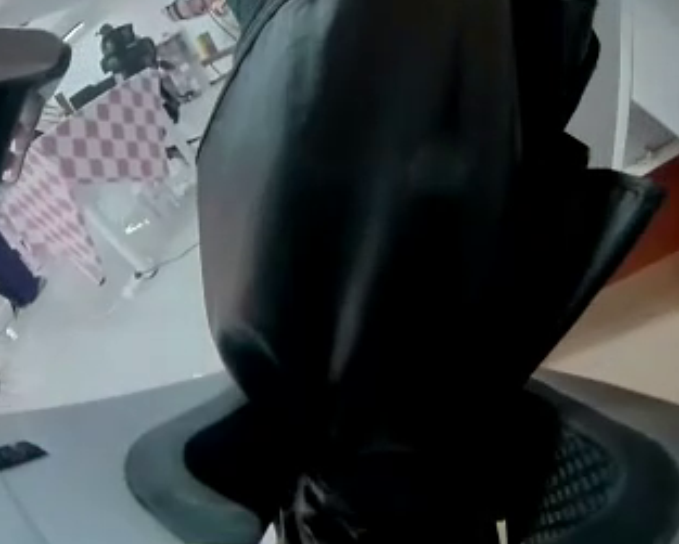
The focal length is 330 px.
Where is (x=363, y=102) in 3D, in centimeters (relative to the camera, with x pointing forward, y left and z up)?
(5.9, -0.4, 3.3)

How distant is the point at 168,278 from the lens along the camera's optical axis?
150.8 centimetres

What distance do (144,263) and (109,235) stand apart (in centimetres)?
21.9

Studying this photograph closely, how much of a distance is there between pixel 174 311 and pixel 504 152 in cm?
142.5

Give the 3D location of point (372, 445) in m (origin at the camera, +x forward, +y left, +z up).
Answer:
(0.086, -0.007, -0.047)

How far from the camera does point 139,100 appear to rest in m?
1.43

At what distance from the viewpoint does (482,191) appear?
0.205ft

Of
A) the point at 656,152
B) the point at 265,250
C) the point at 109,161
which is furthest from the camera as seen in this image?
the point at 109,161

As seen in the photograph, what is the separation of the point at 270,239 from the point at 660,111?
0.17 meters

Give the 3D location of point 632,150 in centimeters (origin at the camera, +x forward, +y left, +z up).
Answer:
(13.4, -16.9, 6.4)

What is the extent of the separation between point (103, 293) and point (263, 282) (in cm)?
205.7

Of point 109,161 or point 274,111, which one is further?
point 109,161

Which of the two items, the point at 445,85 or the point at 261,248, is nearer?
the point at 445,85

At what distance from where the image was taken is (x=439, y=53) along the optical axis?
5.3 centimetres

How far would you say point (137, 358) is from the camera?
3.822ft

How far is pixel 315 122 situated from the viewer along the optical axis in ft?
0.20

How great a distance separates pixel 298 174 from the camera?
0.07 m

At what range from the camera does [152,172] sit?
5.031 feet

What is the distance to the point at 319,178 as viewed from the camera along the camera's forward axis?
0.219ft

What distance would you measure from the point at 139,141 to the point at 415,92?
181.7cm

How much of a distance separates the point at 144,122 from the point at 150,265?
71.7cm

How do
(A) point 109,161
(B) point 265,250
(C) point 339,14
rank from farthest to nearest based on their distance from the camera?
(A) point 109,161 → (B) point 265,250 → (C) point 339,14

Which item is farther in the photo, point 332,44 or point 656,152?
point 656,152
